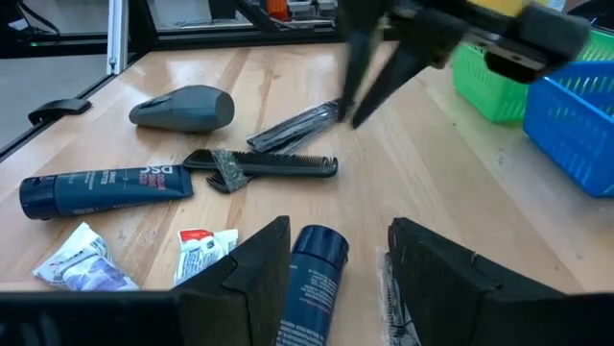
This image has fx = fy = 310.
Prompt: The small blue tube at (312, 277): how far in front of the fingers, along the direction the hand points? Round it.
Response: 2 centimetres

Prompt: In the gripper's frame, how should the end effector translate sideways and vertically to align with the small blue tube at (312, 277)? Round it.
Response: 1 centimetre left / 4 centimetres down

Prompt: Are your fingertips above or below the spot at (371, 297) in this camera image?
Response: above

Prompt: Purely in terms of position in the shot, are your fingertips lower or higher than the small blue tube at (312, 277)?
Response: higher

